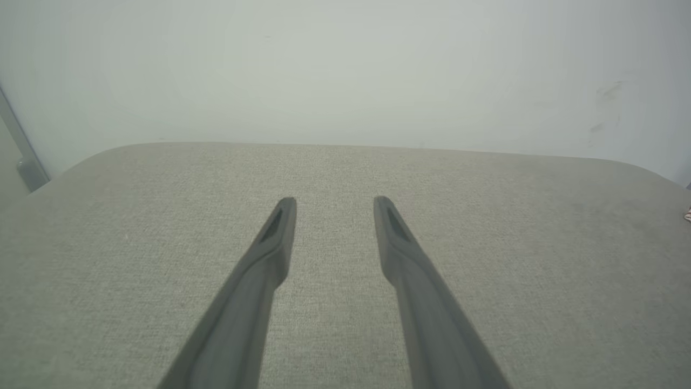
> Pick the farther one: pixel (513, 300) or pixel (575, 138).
It would be pixel (575, 138).
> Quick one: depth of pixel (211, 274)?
Its depth is about 22.0 cm.
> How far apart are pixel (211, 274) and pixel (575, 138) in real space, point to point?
Looks like 89.7 cm.
